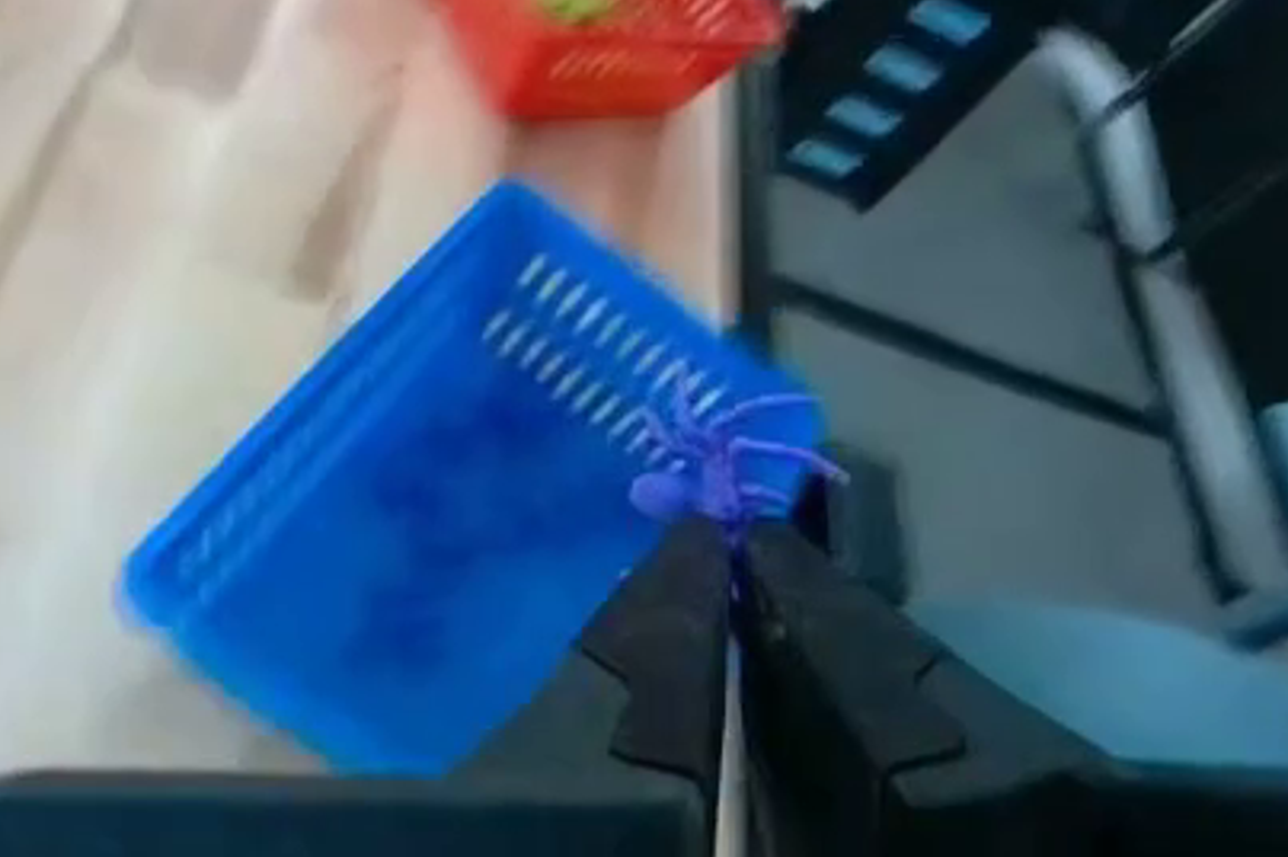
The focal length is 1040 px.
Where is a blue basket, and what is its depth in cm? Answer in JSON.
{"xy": [381, 570], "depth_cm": 27.5}
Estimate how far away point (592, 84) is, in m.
0.38
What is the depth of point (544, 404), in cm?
32.5
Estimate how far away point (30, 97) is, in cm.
29.9
